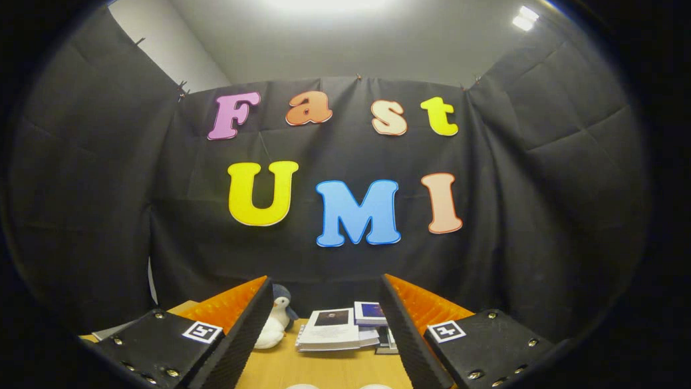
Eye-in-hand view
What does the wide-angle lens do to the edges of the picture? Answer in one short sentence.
It leaves the edges curved and darkened, with black corners.

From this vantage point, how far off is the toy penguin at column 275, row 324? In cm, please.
52.0cm

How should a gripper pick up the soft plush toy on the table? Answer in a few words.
Squeeze gently around its body

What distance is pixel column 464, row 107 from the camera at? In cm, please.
102.9cm

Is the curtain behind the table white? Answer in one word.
No

